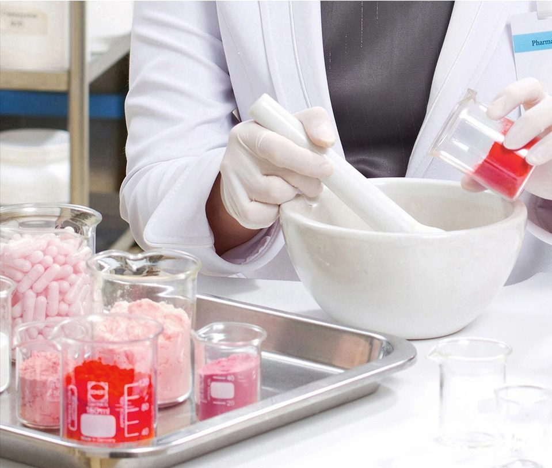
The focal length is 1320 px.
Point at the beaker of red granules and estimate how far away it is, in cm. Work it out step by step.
Position in the image: (108, 378)
Opposite edges: (108, 314), (109, 444)
Apparent span = sqrt((109 - 108)^2 + (444 - 314)^2) = 130 px
Real span: about 7.3 cm
Distance from the camera = focal length * real span / apparent span = 1320 * 7.3 / 130 = 74.1 cm
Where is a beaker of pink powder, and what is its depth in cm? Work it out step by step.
Position in the image: (156, 301)
Opposite edges: (126, 252), (190, 392)
Apparent span = sqrt((190 - 126)^2 + (392 - 252)^2) = 154 px
Real span: about 9.9 cm
Distance from the camera = focal length * real span / apparent span = 1320 * 9.9 / 154 = 84.9 cm
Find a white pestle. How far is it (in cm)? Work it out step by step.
Position in the image: (341, 175)
Opposite edges: (256, 101), (442, 231)
Apparent span = sqrt((442 - 256)^2 + (231 - 101)^2) = 227 px
Real span: about 16.4 cm
Distance from the camera = focal length * real span / apparent span = 1320 * 16.4 / 227 = 95.4 cm
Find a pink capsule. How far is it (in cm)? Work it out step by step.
Position in the image: (53, 299)
Opposite edges: (51, 316), (54, 281)
Apparent span = sqrt((54 - 51)^2 + (316 - 281)^2) = 35 px
Real span: about 2.4 cm
Distance from the camera = focal length * real span / apparent span = 1320 * 2.4 / 35 = 90.5 cm
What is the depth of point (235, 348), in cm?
80.8
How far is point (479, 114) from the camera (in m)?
0.957
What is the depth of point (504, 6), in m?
1.187
